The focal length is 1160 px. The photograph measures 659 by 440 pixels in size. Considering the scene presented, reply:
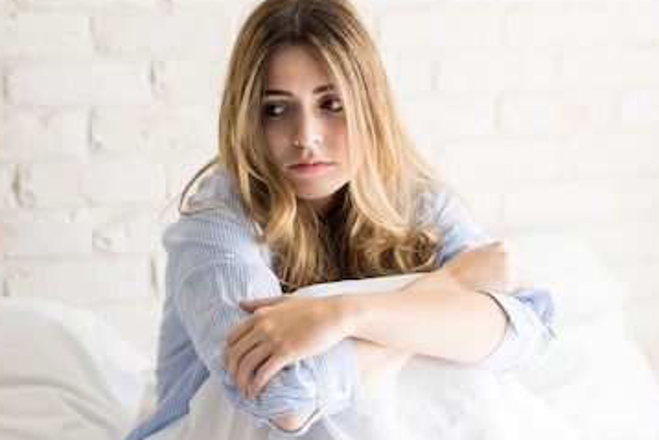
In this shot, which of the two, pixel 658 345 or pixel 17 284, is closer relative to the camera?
pixel 17 284

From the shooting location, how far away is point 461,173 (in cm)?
244

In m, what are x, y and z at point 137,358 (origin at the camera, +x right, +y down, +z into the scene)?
(-0.35, 0.25, 2.14)

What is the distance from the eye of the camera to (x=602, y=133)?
8.28 feet

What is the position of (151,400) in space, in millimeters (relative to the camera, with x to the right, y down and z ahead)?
(-337, 343, 2216)

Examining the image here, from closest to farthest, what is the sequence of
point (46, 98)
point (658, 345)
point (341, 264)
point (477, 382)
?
1. point (477, 382)
2. point (341, 264)
3. point (46, 98)
4. point (658, 345)

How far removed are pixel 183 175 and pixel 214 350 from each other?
84 centimetres

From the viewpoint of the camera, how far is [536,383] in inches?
81.3

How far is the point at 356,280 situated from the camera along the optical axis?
1664 millimetres

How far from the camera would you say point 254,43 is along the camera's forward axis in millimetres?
1668

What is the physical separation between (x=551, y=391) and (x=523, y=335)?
521mm

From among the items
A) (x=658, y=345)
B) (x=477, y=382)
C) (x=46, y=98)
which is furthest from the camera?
(x=658, y=345)

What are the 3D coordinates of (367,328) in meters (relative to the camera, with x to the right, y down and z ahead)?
(0.05, 0.13, 1.43)

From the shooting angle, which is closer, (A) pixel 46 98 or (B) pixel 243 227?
(B) pixel 243 227

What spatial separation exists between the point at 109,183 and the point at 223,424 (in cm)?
82

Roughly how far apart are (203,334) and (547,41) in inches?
49.4

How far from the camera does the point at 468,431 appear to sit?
143cm

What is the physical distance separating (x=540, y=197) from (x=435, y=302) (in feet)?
3.43

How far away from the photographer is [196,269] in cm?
157

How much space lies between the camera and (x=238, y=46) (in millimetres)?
1700

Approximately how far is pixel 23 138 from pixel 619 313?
1184 mm

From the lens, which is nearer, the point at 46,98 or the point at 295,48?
the point at 295,48

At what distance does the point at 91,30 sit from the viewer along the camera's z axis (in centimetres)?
221
